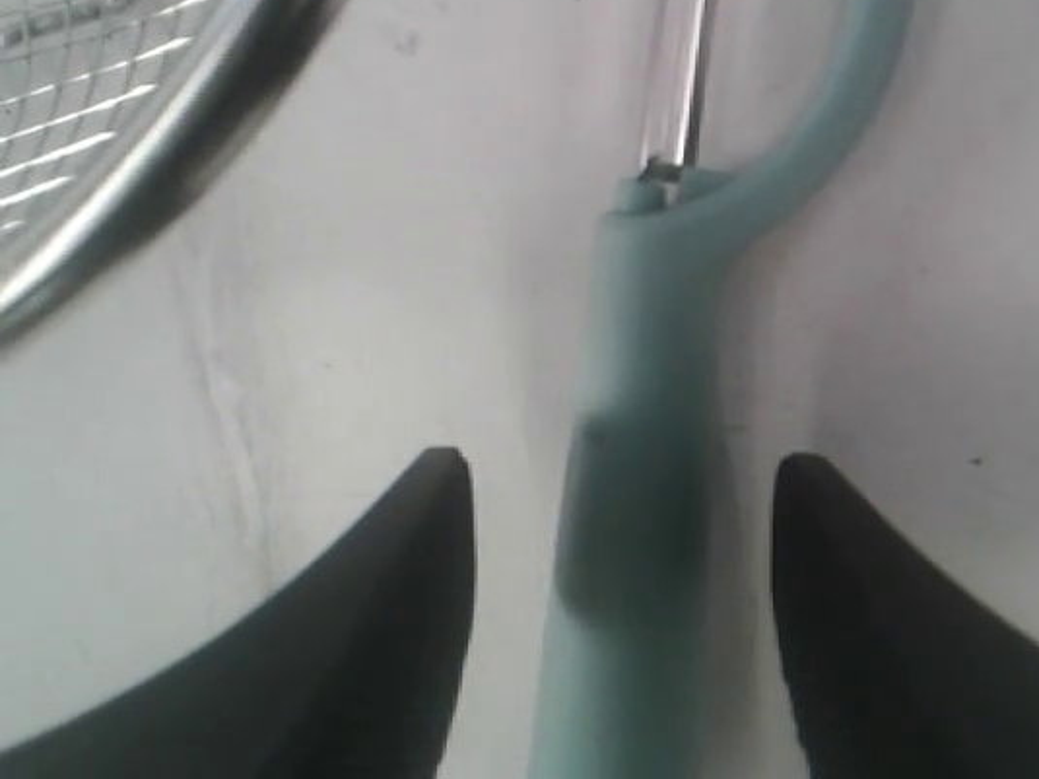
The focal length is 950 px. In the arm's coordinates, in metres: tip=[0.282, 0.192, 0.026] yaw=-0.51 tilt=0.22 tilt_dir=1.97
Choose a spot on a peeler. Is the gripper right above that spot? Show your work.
Peeler: pixel (639, 412)
Going straight down, the gripper lands at: (632, 539)
Offset right in the picture: about 0.000 m
Offset up in the picture: about 0.015 m
Picture right, in the arm's axes = (cos(yaw), sin(yaw)) = (cos(-0.51), sin(-0.51)) = (0.873, -0.488)
Picture up, in the arm's axes = (-sin(yaw), cos(yaw)) = (0.488, 0.873)
Move = offset right * picture right + offset up * picture up = 0.000 * (0.873, -0.488) + 0.015 * (0.488, 0.873) = (0.007, 0.013) m
Goal = tip + move = (0.282, 0.192) + (0.007, 0.013) = (0.289, 0.205) m
Length of the move = sqrt(0.007^2 + 0.013^2) = 0.015 m
Lined up (within 0.02 m)? 0.015 < 0.02, so yes
